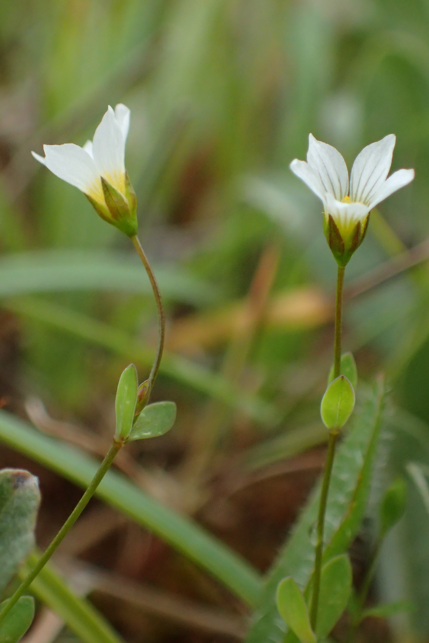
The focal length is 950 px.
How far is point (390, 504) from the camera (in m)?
0.052
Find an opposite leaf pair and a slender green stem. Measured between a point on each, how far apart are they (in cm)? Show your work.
Opposite leaf pair: pixel (132, 406), depth ~ 4.4 cm
Slender green stem: pixel (328, 461), depth ~ 4.6 cm
Offset across the image ~ 1.0 cm
Depth offset = 4.6 - 4.4 = 0.2 cm
Distance = sqrt(offset across the image**2 + depth offset**2) = sqrt(1.0**2 + 0.2**2) = 1.0 cm
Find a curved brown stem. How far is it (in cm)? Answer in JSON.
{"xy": [159, 313], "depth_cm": 4.5}
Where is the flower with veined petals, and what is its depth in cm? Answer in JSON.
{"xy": [100, 170], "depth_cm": 4.7}
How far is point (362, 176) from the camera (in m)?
0.047
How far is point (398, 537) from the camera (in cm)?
6.7
